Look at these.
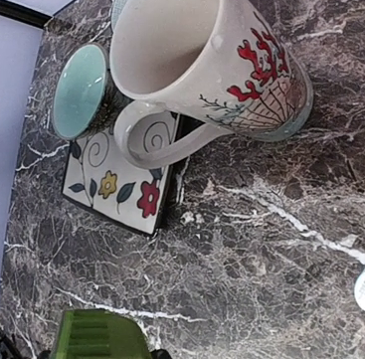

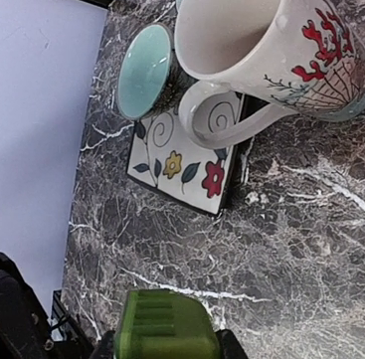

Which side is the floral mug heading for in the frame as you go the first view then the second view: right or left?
right
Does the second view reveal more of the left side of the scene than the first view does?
yes
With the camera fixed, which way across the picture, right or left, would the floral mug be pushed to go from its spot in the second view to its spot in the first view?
left
